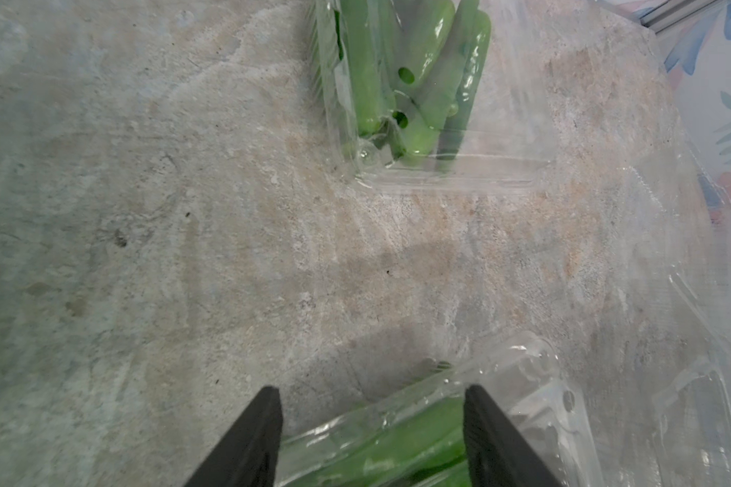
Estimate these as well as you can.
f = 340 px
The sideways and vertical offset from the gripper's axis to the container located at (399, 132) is 1.1 cm right and 4.9 cm up.
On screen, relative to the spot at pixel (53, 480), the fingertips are higher.
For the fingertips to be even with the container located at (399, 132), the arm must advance 7.3 cm.
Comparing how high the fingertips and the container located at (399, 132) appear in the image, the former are lower.
